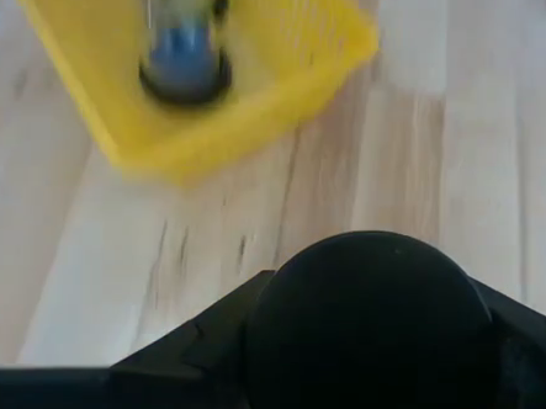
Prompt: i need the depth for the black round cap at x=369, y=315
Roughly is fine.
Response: Its depth is about 71mm.

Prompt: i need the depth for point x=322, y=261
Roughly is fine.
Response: Its depth is about 76mm.

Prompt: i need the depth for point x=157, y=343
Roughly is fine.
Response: Its depth is about 68mm.

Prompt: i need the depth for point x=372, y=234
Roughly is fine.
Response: Its depth is about 78mm.

